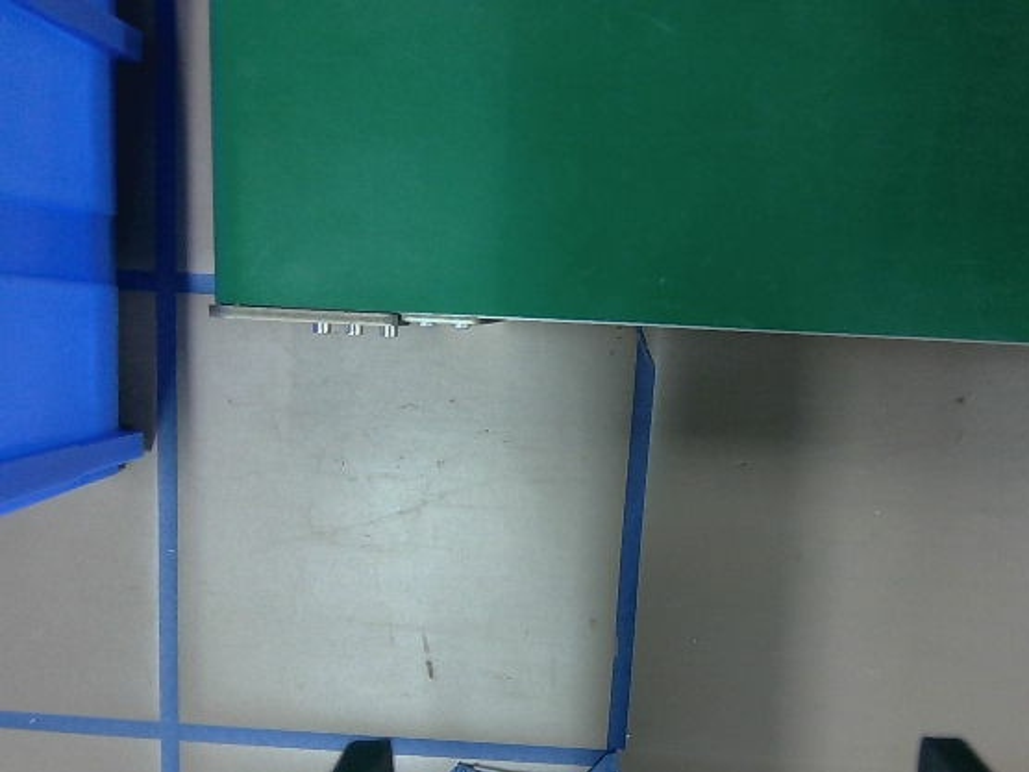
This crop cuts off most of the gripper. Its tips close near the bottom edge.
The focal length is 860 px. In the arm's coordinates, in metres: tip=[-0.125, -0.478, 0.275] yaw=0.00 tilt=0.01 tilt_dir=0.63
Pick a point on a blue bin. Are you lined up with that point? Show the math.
Blue bin: at (63, 439)
Where the gripper would land: (621, 500)
Offset right in the image ~ -0.250 m
Offset up in the image ~ 0.041 m
Image right, in the arm's axes = (cos(yaw), sin(yaw)) = (cos(0.00), sin(0.00)) = (1.000, 0.000)
Image up, in the arm's axes = (-sin(yaw), cos(yaw)) = (0.000, 1.000)
Move = offset right * image right + offset up * image up = -0.250 * (1.000, 0.000) + 0.041 * (0.000, 1.000) = (-0.250, 0.041) m
Target = tip + move = (-0.125, -0.478) + (-0.250, 0.041) = (-0.375, -0.437) m
Distance to move = sqrt((-0.250)**2 + 0.041**2) = 0.253 m
Lined up (within 0.02 m)? 0.253 >= 0.02, so no
